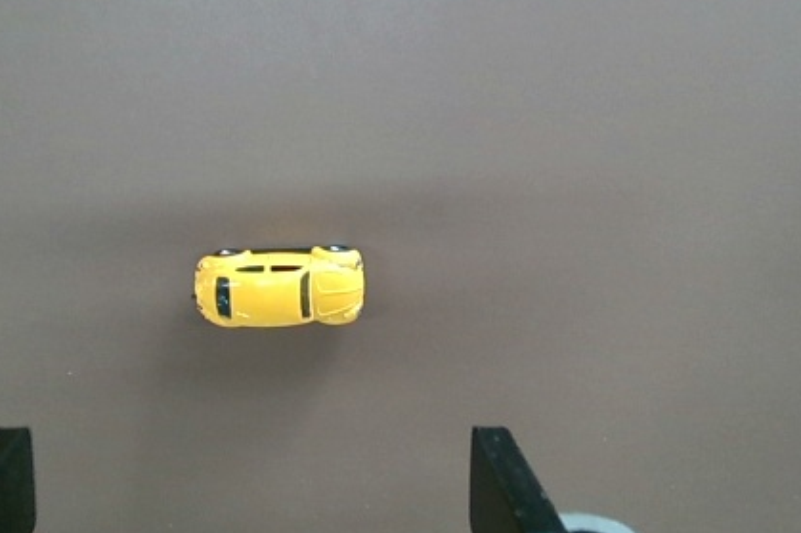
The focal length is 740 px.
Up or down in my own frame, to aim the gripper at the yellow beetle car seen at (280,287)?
Move the gripper down.

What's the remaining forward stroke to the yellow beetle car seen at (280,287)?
About 27.2 cm, forward only.

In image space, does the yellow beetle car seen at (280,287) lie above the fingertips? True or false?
True.

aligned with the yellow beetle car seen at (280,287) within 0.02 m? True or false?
false

